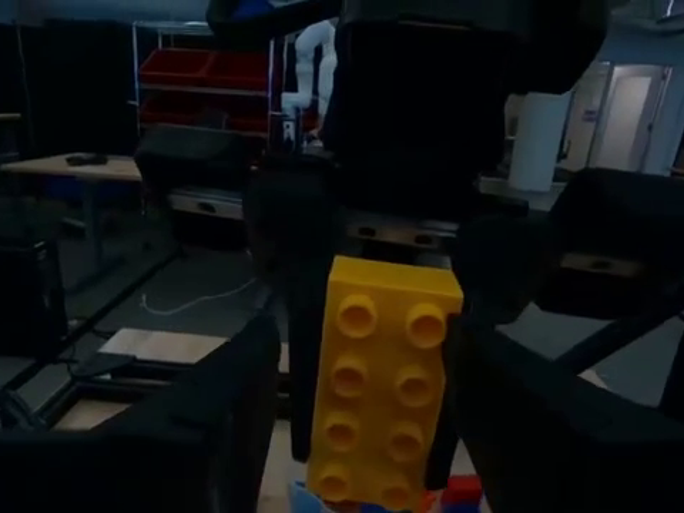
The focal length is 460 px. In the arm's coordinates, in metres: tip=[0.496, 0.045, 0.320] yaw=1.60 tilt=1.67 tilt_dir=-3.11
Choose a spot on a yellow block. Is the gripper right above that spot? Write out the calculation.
Yellow block: pixel (389, 301)
Spot straight below the gripper: (363, 390)
Error right in the image ≈ 0.004 m
Error up in the image ≈ -0.003 m
Image right, in the arm's axes = (cos(yaw), sin(yaw)) = (cos(1.60), sin(1.60)) = (-0.029, 1.000)
Image up, in the arm's axes = (-sin(yaw), cos(yaw)) = (-1.000, -0.029)
Move = error right × image right + error up × image up = 0.004 × (-0.029, 1.000) + (-0.003) × (-1.000, -0.029) = (0.003, 0.004) m
Goal = tip + move = (0.496, 0.045) + (0.003, 0.004) = (0.499, 0.049) m
Length of the move = √(0.003² + 0.004²) = 0.005 m
Lined up (within 0.02 m)? 0.005 < 0.02, so yes
